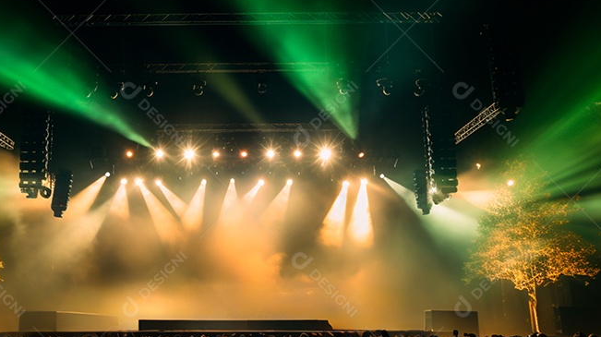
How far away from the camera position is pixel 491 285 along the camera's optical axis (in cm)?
2829

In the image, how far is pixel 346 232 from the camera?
29.2 meters

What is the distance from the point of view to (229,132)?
73.1 feet

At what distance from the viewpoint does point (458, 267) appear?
29.4 metres

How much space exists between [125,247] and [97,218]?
245 cm

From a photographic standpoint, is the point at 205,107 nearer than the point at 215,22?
No

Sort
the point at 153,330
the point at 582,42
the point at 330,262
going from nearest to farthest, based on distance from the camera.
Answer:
the point at 582,42 < the point at 153,330 < the point at 330,262

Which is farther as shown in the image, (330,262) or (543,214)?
(330,262)

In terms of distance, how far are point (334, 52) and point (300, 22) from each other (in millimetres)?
2419

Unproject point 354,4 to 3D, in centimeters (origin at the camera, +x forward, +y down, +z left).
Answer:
(1325, -446, -138)

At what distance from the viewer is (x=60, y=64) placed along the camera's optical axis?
1393 cm

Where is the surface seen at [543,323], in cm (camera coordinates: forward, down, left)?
(2515, 805, -1233)

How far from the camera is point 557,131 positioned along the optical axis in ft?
77.9

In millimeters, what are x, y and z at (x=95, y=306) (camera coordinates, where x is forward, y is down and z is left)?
(25660, 8232, 12195)

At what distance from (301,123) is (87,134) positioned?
34.6ft

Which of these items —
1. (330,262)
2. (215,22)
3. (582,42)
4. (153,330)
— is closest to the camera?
(215,22)

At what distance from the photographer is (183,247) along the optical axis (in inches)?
1095

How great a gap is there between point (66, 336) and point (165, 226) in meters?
11.5

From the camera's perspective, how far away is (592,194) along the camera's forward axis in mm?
23255

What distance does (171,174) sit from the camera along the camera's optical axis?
998 inches

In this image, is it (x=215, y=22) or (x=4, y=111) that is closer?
(x=215, y=22)

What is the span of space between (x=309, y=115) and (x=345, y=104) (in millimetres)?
1756

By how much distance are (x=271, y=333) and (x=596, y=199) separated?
53.3ft
